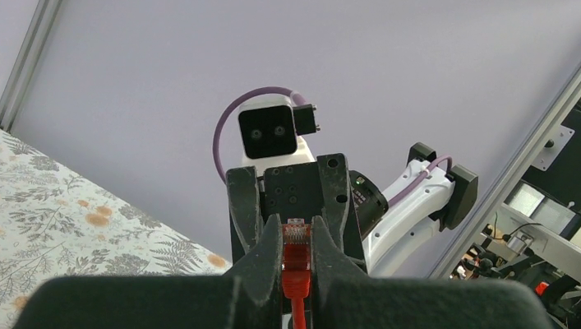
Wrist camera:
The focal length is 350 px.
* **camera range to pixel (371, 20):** 72.9 cm
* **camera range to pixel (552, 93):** 71.0 cm
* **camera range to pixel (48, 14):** 77.0 cm
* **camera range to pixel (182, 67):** 78.1 cm
